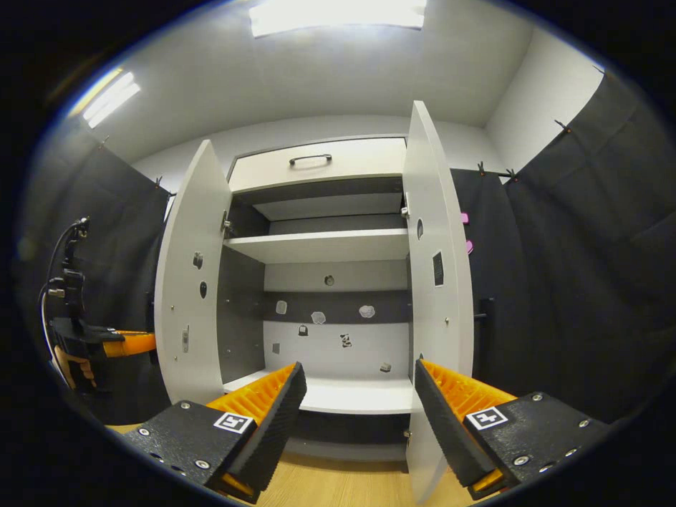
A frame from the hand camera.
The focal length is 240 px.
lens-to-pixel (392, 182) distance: 46.7 cm
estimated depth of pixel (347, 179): 46.5 cm
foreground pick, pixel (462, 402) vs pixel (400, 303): pixel (462, 402)
